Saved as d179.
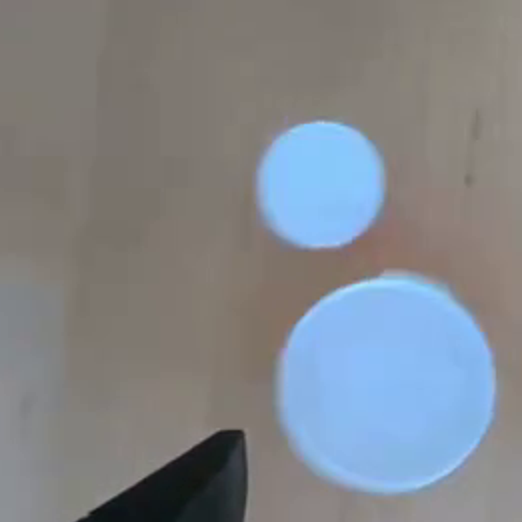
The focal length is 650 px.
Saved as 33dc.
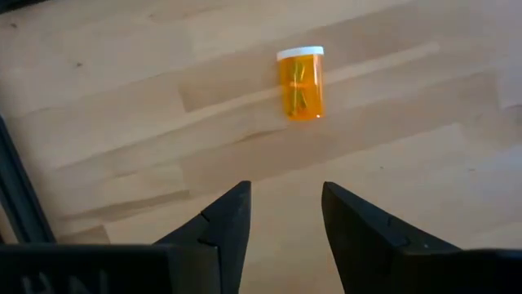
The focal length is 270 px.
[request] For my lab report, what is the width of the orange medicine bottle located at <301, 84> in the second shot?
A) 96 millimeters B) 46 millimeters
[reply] B)
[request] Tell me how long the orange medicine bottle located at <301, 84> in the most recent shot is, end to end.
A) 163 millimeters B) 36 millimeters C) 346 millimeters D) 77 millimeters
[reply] D)
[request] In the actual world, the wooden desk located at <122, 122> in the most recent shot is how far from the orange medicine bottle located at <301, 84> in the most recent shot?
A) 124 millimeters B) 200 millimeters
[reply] B)
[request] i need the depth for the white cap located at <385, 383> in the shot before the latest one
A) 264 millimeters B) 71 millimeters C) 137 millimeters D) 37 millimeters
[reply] C)
